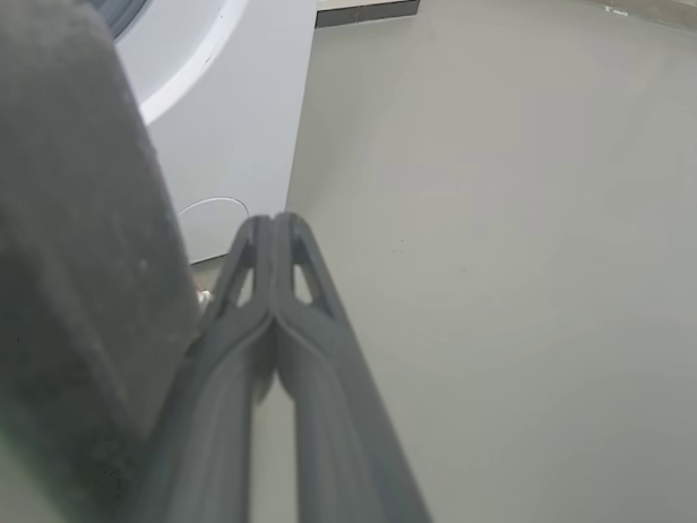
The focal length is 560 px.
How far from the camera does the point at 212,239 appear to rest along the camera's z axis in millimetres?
687

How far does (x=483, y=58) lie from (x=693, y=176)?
1.594ft

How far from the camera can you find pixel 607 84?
126.2 centimetres

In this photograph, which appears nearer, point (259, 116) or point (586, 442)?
point (259, 116)

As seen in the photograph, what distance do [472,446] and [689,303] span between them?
43.3 cm

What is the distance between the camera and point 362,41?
1217mm

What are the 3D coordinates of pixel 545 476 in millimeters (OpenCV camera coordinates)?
(213, 232, 653)

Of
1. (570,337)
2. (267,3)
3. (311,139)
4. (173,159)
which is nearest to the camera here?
(267,3)

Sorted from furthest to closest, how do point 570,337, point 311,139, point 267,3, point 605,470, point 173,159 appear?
point 311,139 > point 570,337 > point 605,470 > point 173,159 > point 267,3

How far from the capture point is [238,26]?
476 millimetres

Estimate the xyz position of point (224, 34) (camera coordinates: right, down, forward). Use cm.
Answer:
(-11.3, -20.7, 48.0)

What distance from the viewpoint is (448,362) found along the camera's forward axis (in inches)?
28.52

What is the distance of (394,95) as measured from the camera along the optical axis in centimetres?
109.3

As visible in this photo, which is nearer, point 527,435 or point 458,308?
point 527,435

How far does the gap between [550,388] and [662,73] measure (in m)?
0.999

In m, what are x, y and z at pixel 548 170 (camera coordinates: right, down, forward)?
(0.357, -0.166, 1.017)

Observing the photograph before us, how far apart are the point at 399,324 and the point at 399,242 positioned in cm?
14.5

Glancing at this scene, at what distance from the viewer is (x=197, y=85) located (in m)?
0.501

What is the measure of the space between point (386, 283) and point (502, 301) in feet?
0.541

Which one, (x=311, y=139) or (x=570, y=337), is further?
(x=311, y=139)

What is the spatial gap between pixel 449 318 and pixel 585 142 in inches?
21.69

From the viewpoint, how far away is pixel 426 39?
1268 millimetres

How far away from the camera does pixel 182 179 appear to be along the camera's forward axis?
0.582m
